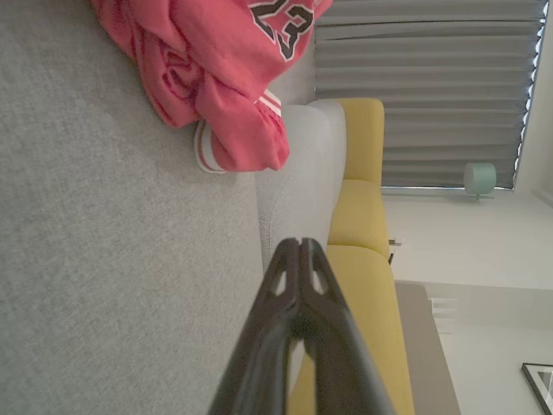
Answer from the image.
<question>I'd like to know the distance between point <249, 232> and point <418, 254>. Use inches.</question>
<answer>Approx. 86.2 inches</answer>
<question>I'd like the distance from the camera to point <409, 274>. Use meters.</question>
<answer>Approx. 2.045 meters</answer>
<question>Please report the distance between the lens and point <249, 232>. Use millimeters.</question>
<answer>Approx. 349 millimeters</answer>
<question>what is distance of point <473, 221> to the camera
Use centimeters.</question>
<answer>Approx. 274.9 centimeters</answer>
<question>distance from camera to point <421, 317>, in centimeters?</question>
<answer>Approx. 168.8 centimeters</answer>
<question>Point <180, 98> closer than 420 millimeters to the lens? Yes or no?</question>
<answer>Yes</answer>
